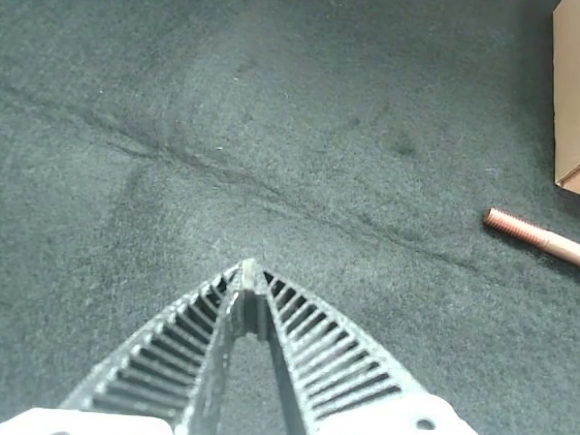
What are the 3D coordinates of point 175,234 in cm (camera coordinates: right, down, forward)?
(-4.5, 0.7, 18.7)

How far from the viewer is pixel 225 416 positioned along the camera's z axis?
16.1 cm

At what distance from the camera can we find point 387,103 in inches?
9.64

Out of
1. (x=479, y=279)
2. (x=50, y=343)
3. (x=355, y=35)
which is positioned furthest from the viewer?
(x=355, y=35)

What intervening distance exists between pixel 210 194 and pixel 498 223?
133 millimetres

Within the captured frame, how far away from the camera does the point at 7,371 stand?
15.3 centimetres

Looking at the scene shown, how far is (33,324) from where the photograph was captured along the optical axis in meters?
0.161

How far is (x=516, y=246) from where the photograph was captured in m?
0.221

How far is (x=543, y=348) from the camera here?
199 mm

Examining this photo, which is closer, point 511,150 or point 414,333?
point 414,333

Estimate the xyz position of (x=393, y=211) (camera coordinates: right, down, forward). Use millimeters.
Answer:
(48, -3, 215)

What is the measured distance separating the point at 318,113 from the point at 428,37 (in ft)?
0.324

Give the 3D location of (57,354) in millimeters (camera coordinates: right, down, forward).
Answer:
(-78, 46, 158)

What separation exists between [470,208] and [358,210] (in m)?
0.058

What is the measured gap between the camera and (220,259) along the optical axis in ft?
0.609

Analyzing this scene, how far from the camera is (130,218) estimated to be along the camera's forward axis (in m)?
0.185

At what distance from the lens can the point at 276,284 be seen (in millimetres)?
120

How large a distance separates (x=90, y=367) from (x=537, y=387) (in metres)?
0.171

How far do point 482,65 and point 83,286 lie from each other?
245 mm

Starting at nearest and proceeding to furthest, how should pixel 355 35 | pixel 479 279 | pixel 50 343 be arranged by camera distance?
pixel 50 343 → pixel 479 279 → pixel 355 35

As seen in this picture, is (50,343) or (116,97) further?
(116,97)

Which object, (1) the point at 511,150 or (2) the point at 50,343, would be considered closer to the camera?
(2) the point at 50,343

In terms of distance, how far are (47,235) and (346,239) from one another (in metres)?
0.117
